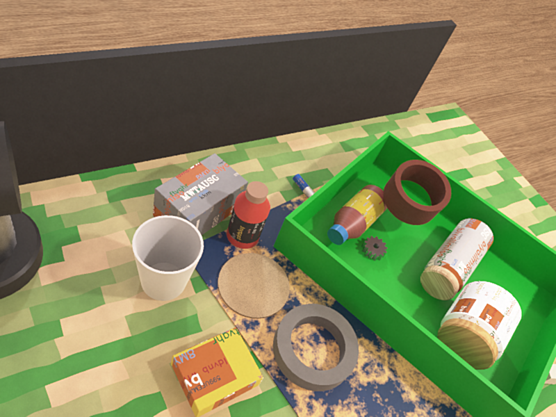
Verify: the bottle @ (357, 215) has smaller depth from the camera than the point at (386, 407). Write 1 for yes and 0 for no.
0
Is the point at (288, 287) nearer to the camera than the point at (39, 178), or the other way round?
The point at (288, 287).
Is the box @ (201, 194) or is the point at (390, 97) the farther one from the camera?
The point at (390, 97).
